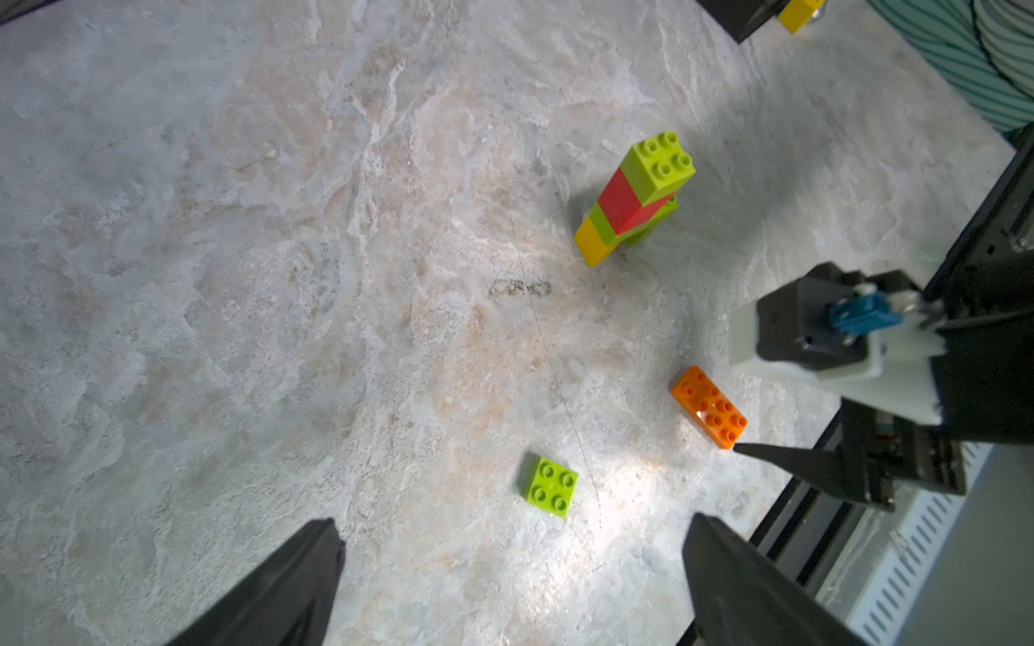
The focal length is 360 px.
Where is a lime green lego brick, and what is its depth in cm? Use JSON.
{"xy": [551, 487], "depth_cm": 27.7}
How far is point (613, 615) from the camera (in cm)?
27.3
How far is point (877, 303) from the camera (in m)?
0.156
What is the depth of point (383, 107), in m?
0.337
